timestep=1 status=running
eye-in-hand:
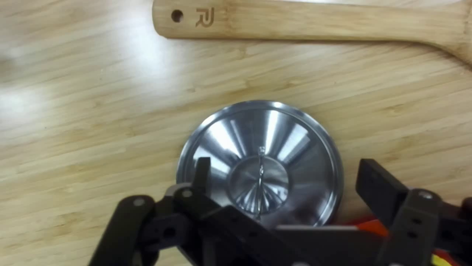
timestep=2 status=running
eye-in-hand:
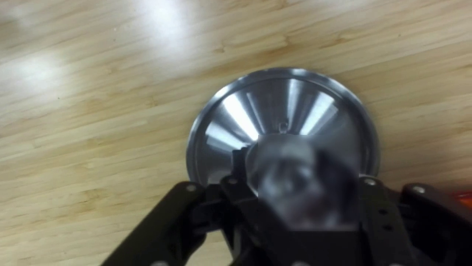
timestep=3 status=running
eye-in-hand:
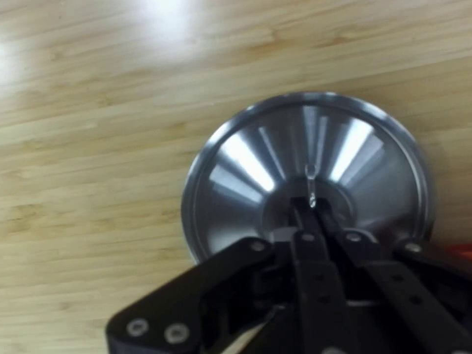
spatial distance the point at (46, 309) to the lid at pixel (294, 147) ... 22 centimetres.
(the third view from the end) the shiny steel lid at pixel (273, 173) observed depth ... 20 centimetres.
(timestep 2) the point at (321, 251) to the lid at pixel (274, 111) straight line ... 9 centimetres.
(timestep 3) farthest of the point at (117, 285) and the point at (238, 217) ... The point at (117, 285).
